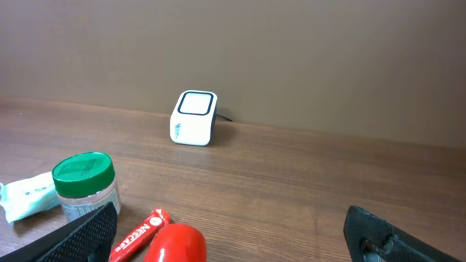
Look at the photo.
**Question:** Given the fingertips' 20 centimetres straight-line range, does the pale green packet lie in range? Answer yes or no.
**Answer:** No

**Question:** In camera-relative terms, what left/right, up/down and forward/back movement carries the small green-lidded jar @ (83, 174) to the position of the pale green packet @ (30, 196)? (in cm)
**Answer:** left by 9.6; down by 3.8; forward by 3.8

